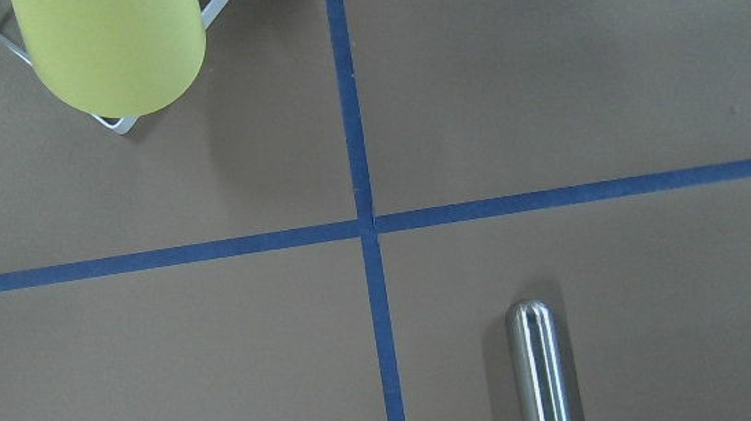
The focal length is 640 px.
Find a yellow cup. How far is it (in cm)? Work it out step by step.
Position in the image: (114, 40)
Endpoints: (25, 44), (205, 44)
Size in pixels = 205 - 25 = 180 px
Real size ~ 7.2 cm
Depth = focal length * real size / size in pixels = 640 * 7.2 / 180 = 25.6 cm
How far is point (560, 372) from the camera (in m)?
0.342
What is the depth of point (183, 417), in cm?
36.0
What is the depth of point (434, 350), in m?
0.354
